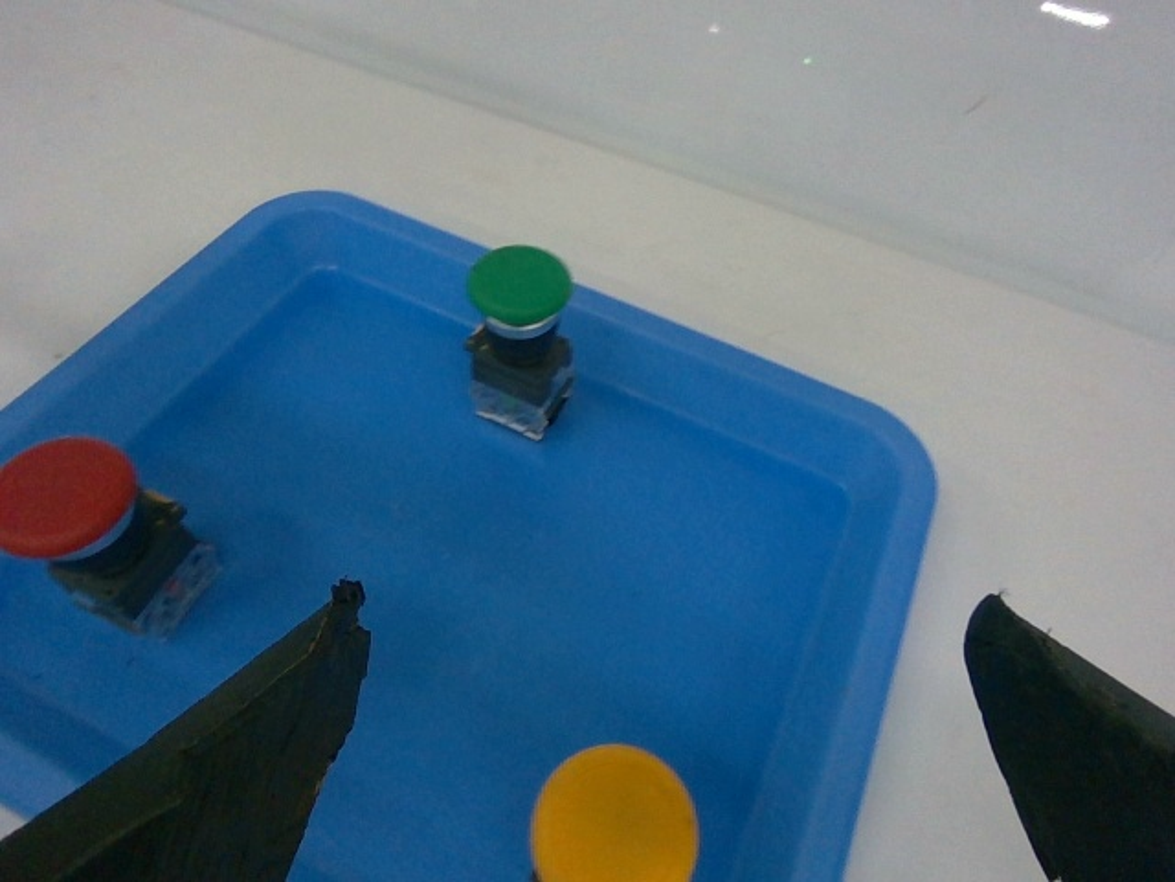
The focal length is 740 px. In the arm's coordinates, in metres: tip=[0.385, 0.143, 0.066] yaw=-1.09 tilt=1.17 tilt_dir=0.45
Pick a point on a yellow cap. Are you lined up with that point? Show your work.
Yellow cap: at (615, 816)
Spot straight below the gripper: (617, 780)
Gap right in the image ≈ -0.001 m
Gap up in the image ≈ -0.008 m
Image right, in the arm's axes = (cos(yaw), sin(yaw)) = (cos(-1.09), sin(-1.09)) = (0.462, -0.887)
Image up, in the arm's axes = (-sin(yaw), cos(yaw)) = (0.887, 0.462)
Move = gap right × image right + gap up × image up = -0.001 × (0.462, -0.887) + (-0.008) × (0.887, 0.462) = (-0.008, -0.003) m
Goal = tip + move = (0.385, 0.143) + (-0.008, -0.003) = (0.377, 0.140) m
Length of the move = √((-0.008)² + (-0.003)²) = 0.009 m
Lined up (within 0.02 m)? 0.009 < 0.02, so yes
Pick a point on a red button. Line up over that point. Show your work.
Red button: at (65, 498)
Spot straight below the gripper: (617, 780)
Gap right in the image ≈ -0.155 m
Gap up in the image ≈ 0.068 m
Image right, in the arm's axes = (cos(yaw), sin(yaw)) = (cos(-1.09), sin(-1.09)) = (0.462, -0.887)
Image up, in the arm's axes = (-sin(yaw), cos(yaw)) = (0.887, 0.462)
Move = gap right × image right + gap up × image up = -0.155 × (0.462, -0.887) + 0.068 × (0.887, 0.462) = (-0.011, 0.169) m
Goal = tip + move = (0.385, 0.143) + (-0.011, 0.169) = (0.374, 0.312) m
Length of the move = √((-0.011)² + 0.169²) = 0.169 m
Lined up before the move (within 0.02 m)? 0.169 ≥ 0.02, so no
